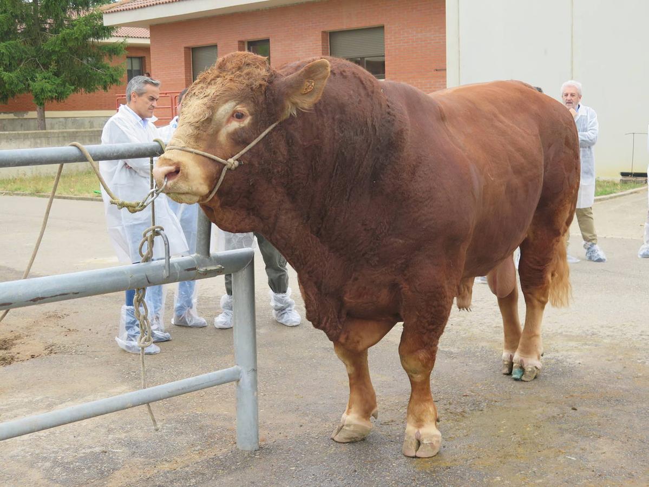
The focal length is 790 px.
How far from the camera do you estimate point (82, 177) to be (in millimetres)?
21984

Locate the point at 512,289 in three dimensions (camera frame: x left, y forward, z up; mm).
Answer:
(-1185, 4961, -291)

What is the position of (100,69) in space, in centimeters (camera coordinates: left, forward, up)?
(863, 3042, 672)

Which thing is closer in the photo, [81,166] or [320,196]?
[320,196]

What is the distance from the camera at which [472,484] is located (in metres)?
3.40

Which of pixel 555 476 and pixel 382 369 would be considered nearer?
pixel 555 476

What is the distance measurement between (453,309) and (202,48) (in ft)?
67.8

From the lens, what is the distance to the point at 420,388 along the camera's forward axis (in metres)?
3.75

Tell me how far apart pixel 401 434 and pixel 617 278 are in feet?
14.8

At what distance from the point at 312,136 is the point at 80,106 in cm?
3561

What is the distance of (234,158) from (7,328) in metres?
4.16

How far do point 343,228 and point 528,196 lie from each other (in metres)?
1.39

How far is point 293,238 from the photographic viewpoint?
3393 mm

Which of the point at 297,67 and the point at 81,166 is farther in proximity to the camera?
the point at 81,166

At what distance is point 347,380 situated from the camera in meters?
4.88

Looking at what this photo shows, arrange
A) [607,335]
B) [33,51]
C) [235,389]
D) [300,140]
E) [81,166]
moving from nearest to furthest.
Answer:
[300,140] → [235,389] → [607,335] → [81,166] → [33,51]

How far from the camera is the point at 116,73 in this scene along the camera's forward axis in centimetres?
3072

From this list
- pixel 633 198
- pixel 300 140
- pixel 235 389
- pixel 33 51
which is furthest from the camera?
pixel 33 51

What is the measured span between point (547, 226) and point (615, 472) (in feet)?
5.79

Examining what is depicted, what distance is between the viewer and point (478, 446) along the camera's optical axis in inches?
150

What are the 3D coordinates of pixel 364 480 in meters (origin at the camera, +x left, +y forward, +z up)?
(-0.17, 3.46, -1.04)

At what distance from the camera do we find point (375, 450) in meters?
3.79

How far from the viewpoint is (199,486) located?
3410 millimetres
